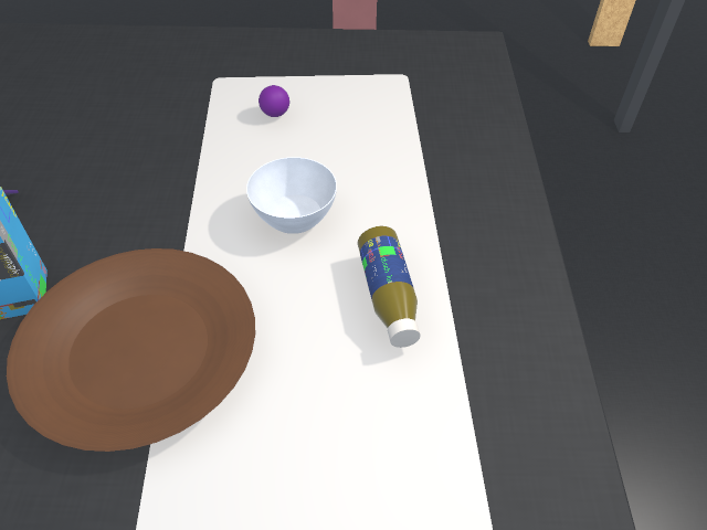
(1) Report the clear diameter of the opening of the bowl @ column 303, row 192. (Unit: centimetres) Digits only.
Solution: 10.1
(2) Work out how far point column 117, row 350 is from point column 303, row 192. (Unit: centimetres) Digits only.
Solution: 28.5
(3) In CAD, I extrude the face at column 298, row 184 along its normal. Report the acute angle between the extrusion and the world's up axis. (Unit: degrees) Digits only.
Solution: 59
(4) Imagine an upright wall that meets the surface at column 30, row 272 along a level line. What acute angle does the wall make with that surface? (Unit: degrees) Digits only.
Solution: 0
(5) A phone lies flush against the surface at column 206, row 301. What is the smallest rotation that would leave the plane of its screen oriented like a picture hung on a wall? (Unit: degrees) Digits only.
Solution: 71
